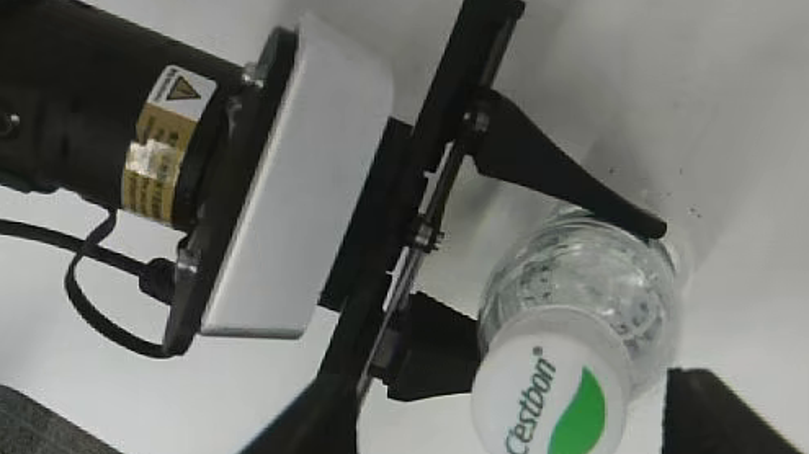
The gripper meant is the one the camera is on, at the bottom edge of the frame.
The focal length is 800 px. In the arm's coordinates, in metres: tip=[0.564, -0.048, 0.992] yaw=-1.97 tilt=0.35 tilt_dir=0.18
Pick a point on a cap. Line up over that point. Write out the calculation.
Cap: pixel (549, 409)
Where the gripper would land: (546, 368)
Error right in the picture ≈ 0.000 m
Error up in the picture ≈ -0.009 m
Picture right, in the arm's axes = (cos(yaw), sin(yaw)) = (cos(-1.97), sin(-1.97)) = (-0.389, -0.921)
Picture up, in the arm's axes = (-sin(yaw), cos(yaw)) = (0.921, -0.389)
Move = error right × picture right + error up × picture up = 0.000 × (-0.389, -0.921) + (-0.009) × (0.921, -0.389) = (-0.008, 0.004) m
Goal = tip + move = (0.564, -0.048) + (-0.008, 0.004) = (0.556, -0.044) m
Length of the move = √((-0.008)² + 0.004²) = 0.009 m
Lined up already (within 0.02 m)? 0.009 < 0.02, so yes
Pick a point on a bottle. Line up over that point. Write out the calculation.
Bottle: pixel (590, 288)
Where the gripper would land: (546, 368)
Error right in the picture ≈ 0.003 m
Error up in the picture ≈ 0.006 m
Picture right, in the arm's axes = (cos(yaw), sin(yaw)) = (cos(-1.97), sin(-1.97)) = (-0.389, -0.921)
Picture up, in the arm's axes = (-sin(yaw), cos(yaw)) = (0.921, -0.389)
Move = error right × picture right + error up × picture up = 0.003 × (-0.389, -0.921) + 0.006 × (0.921, -0.389) = (0.004, -0.005) m
Goal = tip + move = (0.564, -0.048) + (0.004, -0.005) = (0.568, -0.053) m
Length of the move = √(0.004² + (-0.005)²) = 0.006 m
Lined up already (within 0.02 m)? 0.006 < 0.02, so yes
